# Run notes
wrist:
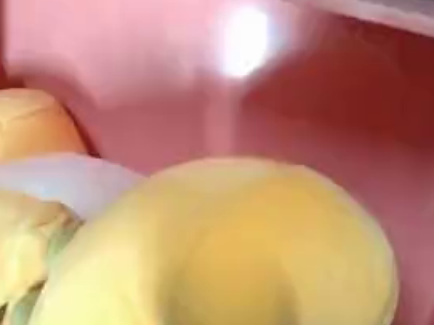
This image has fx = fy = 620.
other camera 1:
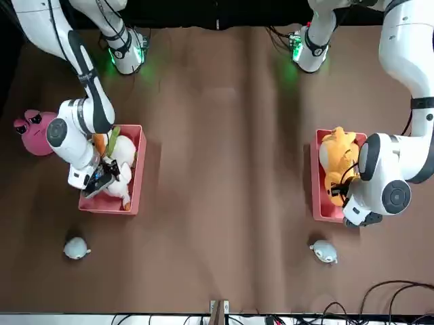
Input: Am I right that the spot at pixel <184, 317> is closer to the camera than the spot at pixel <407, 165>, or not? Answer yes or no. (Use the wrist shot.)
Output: Yes.
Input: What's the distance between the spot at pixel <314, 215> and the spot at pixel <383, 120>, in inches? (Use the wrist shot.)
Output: 5.1
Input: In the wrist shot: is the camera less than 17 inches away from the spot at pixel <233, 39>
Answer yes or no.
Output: Yes.
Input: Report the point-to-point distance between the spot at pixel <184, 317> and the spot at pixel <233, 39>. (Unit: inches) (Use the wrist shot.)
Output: 6.1
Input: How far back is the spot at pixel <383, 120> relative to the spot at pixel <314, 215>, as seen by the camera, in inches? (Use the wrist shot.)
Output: 4.7
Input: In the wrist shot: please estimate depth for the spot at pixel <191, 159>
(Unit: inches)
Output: 11.2
